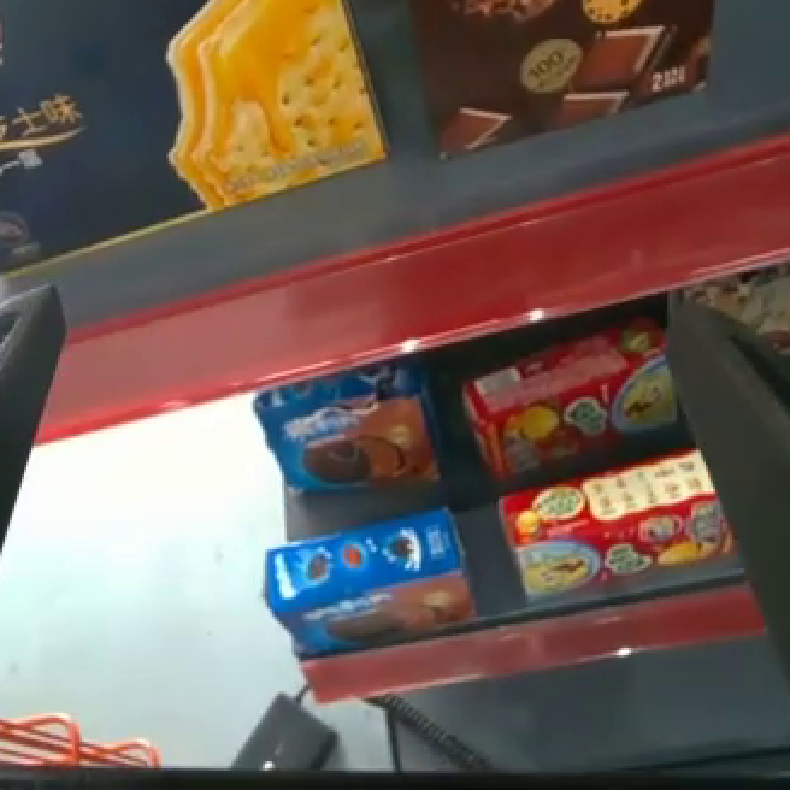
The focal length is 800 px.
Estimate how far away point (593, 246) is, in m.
0.244
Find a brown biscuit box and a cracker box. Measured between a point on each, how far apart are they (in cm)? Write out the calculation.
Brown biscuit box: pixel (559, 8), depth ≈ 22.3 cm
Cracker box: pixel (116, 92), depth ≈ 24.5 cm
Offset across the image ≈ 13.0 cm
Depth offset = 24.5 - 22.3 = 2.2 cm
Total distance = √(offset across the image² + depth offset²) = √(13.0² + 2.2²) = 13.2 cm
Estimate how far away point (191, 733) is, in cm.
105.6
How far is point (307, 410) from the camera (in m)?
0.611
